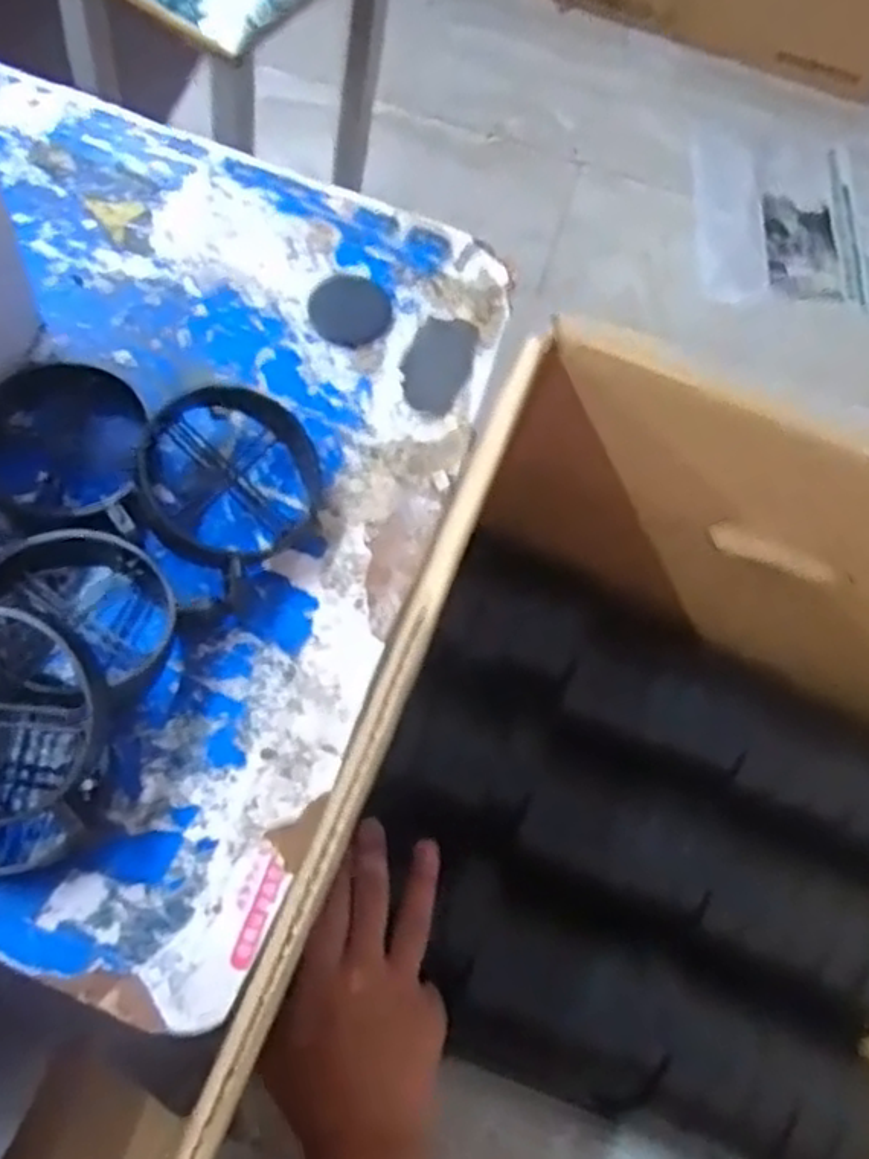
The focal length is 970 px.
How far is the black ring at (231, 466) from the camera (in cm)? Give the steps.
Opposite edges: (137, 477), (323, 477)
Real size ≈ 10.2 cm
Apparent size = 323 − 137 = 186 px
Distance = focal length × real size ÷ apparent size = 970 × 10.2 ÷ 186 = 53.2 cm
